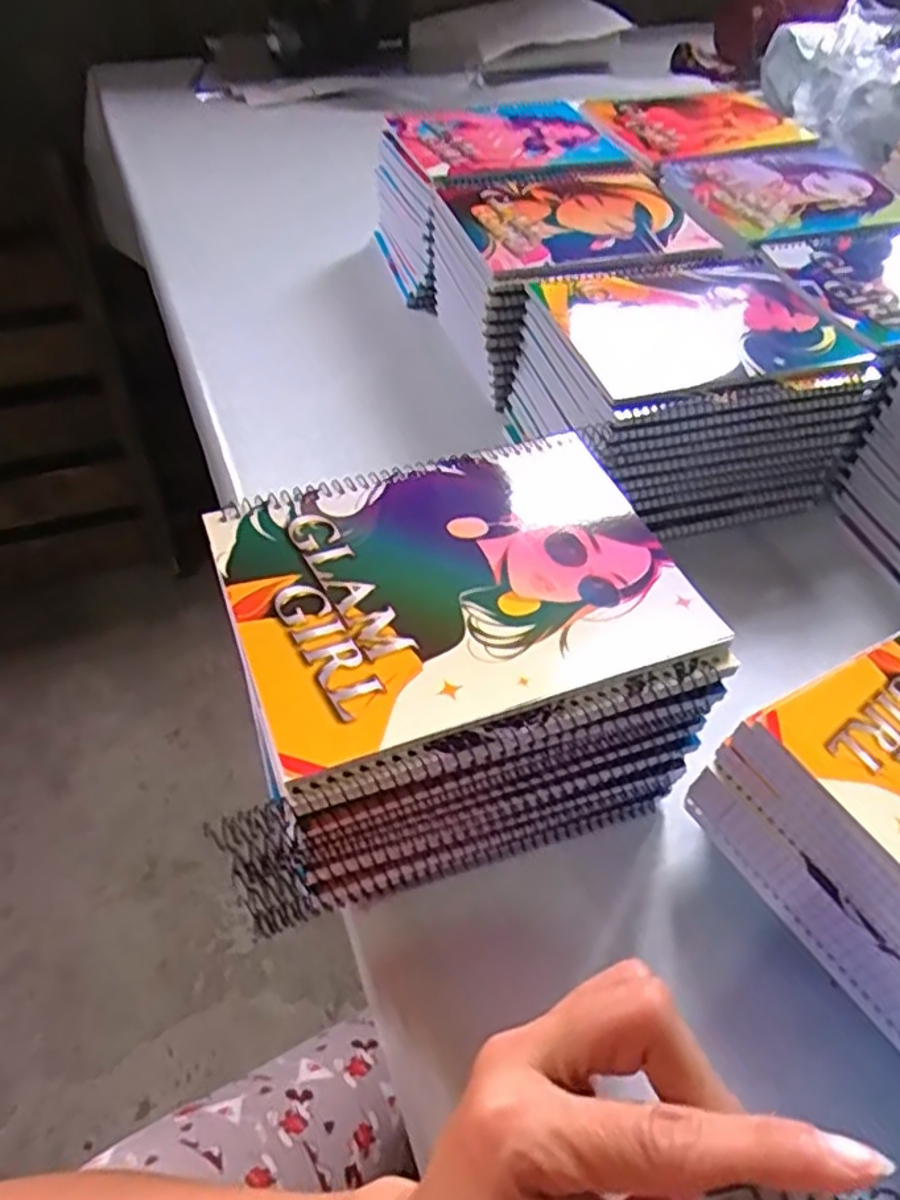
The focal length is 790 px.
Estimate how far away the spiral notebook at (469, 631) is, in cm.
35.3
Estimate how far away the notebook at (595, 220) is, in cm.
64.8
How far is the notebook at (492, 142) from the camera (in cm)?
74.8
